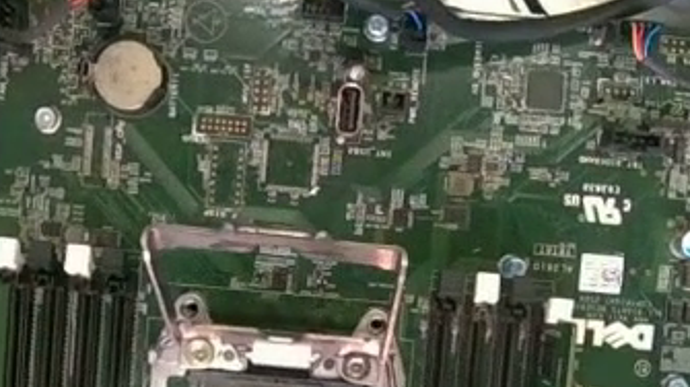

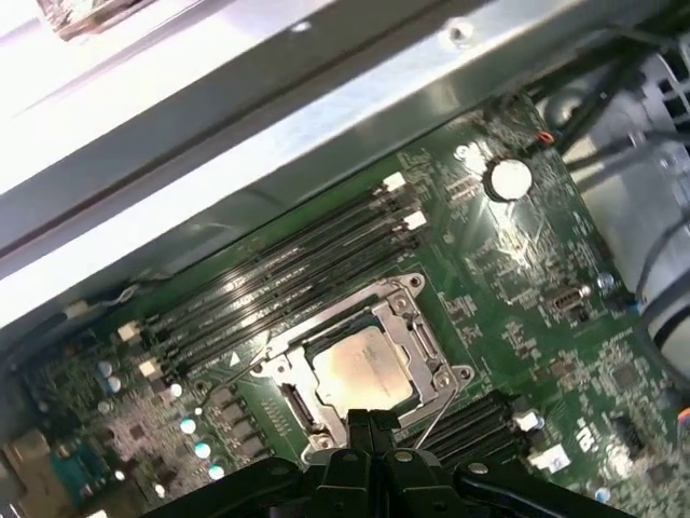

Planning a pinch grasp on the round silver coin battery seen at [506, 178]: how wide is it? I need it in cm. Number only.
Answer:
2.5
